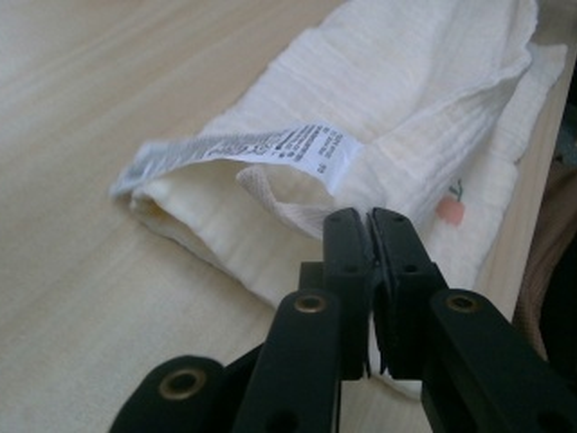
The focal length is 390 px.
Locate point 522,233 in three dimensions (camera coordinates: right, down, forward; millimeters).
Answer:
(114, 8, 181)

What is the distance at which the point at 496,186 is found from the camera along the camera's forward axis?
7.56 inches

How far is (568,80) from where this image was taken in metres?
0.262

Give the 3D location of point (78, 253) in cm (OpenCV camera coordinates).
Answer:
(-7.1, 1.3, 14.0)

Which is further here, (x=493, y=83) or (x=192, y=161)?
(x=493, y=83)

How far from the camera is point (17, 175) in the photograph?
5.96 inches

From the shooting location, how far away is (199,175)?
0.455 feet

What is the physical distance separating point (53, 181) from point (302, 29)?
156mm

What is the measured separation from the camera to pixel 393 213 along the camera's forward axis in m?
0.109

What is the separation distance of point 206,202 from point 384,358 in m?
0.081

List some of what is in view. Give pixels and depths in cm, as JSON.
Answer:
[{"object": "label", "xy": [242, 154], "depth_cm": 13.9}, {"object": "cloth", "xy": [412, 89], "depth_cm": 20.9}]

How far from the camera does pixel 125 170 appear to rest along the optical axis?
159 mm

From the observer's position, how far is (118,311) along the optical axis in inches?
5.21

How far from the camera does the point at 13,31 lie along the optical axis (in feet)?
0.619

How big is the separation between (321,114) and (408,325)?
0.444 ft

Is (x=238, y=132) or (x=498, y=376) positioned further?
(x=238, y=132)

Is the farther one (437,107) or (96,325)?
(437,107)

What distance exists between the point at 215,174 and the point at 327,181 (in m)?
0.040
